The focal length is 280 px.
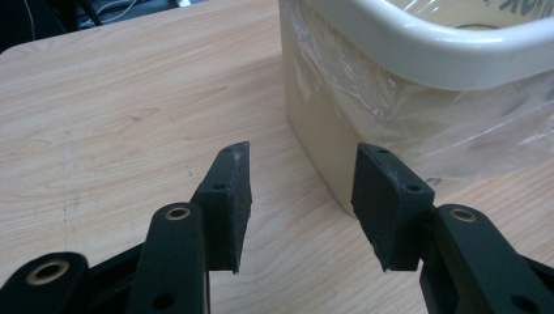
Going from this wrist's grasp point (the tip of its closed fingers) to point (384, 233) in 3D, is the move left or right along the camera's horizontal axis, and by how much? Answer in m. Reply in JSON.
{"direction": "right", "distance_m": 0.022}

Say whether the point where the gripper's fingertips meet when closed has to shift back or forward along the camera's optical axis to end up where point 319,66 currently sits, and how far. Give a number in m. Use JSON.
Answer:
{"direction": "forward", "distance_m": 0.020}

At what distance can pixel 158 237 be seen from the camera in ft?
0.205

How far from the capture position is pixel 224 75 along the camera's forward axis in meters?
0.308

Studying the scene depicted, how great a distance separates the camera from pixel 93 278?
0.198ft

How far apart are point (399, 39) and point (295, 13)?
0.073 m

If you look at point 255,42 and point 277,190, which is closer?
point 277,190

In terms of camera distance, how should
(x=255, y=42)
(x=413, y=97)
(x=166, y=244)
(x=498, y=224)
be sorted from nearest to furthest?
(x=166, y=244)
(x=413, y=97)
(x=498, y=224)
(x=255, y=42)

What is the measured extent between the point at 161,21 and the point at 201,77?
0.475 feet

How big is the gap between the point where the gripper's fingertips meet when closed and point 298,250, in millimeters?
99

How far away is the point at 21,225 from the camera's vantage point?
213mm

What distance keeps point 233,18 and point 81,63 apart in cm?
19.3

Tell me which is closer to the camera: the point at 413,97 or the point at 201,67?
the point at 413,97

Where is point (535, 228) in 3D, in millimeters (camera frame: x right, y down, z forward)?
(183, 50, 200)

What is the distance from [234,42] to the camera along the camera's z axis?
345mm

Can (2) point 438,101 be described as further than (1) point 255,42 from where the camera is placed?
No

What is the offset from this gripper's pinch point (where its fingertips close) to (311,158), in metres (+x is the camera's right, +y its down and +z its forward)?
(0.019, -0.006, 0.122)

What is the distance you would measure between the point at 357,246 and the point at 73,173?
0.779ft

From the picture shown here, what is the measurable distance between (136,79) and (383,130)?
288 mm

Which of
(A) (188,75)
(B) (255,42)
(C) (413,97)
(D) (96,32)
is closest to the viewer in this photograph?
(C) (413,97)

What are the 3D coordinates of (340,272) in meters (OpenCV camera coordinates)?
(0.042, 0.076, 0.186)

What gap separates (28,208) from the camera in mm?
221

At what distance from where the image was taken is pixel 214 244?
0.258 feet

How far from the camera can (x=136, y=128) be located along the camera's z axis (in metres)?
0.266

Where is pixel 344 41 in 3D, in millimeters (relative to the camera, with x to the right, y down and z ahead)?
(28, -49, 119)

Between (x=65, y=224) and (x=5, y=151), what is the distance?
0.113 metres

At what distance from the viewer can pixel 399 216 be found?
0.075 m
